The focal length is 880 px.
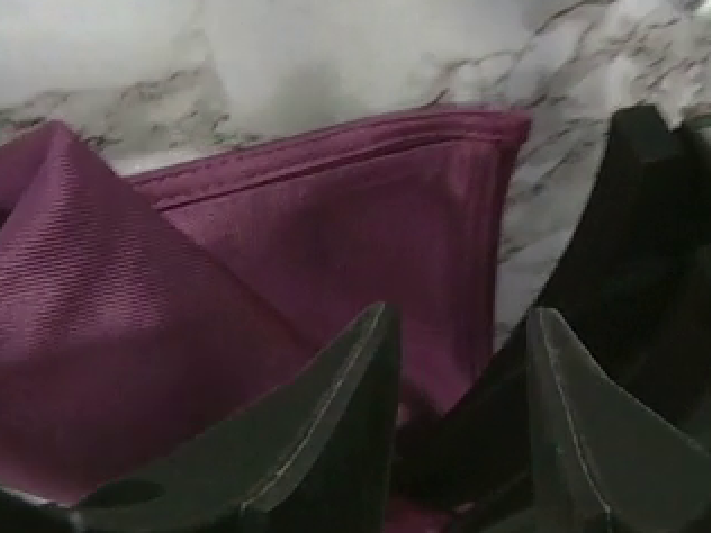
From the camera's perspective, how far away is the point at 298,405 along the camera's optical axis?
0.333 ft

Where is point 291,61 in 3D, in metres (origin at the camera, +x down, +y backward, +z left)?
(-0.042, -0.183, 0.013)

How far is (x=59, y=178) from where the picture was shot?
0.479ft

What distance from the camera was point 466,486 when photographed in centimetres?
22.4

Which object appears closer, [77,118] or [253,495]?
[253,495]

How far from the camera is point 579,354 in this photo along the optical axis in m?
0.12

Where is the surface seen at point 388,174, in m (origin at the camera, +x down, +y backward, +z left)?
(-0.022, -0.208, -0.008)

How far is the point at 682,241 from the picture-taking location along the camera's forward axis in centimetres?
18.2

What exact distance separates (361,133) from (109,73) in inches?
2.33

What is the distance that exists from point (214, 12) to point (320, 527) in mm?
111

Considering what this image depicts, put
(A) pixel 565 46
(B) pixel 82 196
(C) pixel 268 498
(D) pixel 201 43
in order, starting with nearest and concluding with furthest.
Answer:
(C) pixel 268 498 → (B) pixel 82 196 → (D) pixel 201 43 → (A) pixel 565 46

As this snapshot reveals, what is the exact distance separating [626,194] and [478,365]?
0.280 feet

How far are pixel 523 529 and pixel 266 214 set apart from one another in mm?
87

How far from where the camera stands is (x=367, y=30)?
19.4 cm

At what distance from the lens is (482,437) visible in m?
0.21

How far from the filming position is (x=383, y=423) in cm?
13.4

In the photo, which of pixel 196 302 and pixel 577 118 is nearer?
pixel 196 302

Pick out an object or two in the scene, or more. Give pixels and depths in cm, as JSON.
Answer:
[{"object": "napkin", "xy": [66, 315], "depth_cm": 15.1}]
